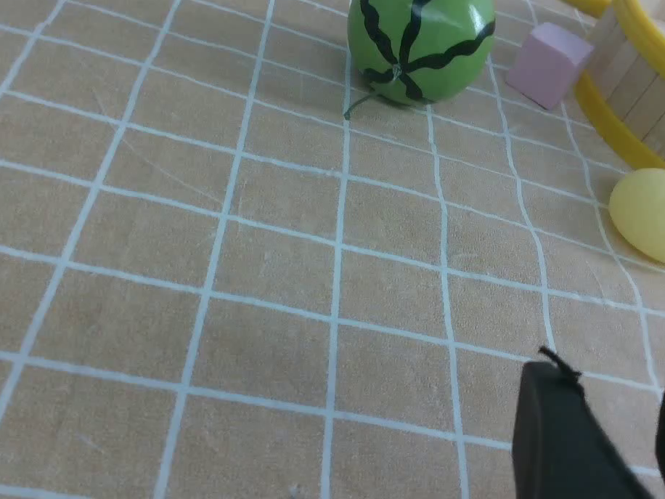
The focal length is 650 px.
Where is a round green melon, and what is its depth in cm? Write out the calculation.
Position in the image: (420, 17)
Endpoints: (348, 40), (492, 40)
Span in pixels = 492 - 348 = 144 px
True span ≈ 7.1 cm
Depth = focal length * true span / span in pixels = 650 * 7.1 / 144 = 32.0 cm
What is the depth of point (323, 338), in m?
0.231
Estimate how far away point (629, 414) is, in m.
0.259
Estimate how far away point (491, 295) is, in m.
0.277
